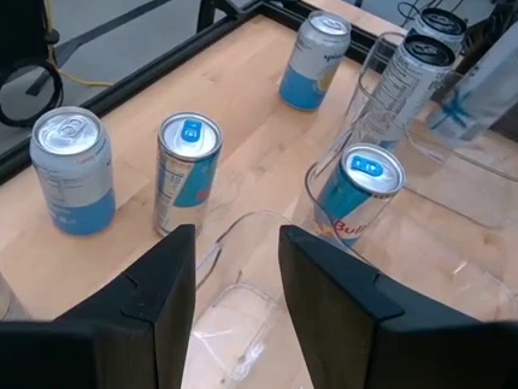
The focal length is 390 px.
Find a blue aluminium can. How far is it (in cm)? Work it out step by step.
Pixel: (366, 180)
Edge pixels: (332, 173), (378, 212)
Span in pixels = √((378 - 332)² + (212 - 173)²) = 60 px
Physical span ≈ 4.9 cm
Distance from the camera = focal length · physical span / span in pixels = 390 · 4.9 / 60 = 31.9 cm
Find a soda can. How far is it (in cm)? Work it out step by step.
Pixel: (69, 137)
Edge pixels: (40, 182), (111, 158)
Span in pixels = √((111 - 40)² + (182 - 158)²) = 75 px
Physical span ≈ 6.1 cm
Distance from the camera = focal length · physical span / span in pixels = 390 · 6.1 / 75 = 31.7 cm
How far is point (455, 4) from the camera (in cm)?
290.3
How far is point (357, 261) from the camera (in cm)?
8.0
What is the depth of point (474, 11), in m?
2.879
